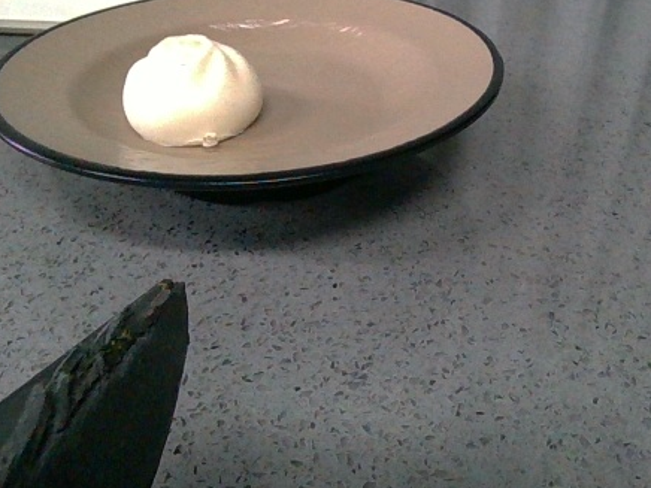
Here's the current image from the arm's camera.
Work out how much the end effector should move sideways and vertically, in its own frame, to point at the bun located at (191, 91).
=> left by 0.077 m, then down by 0.021 m
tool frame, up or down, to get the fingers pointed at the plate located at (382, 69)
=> down
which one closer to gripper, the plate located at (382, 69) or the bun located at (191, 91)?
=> bun
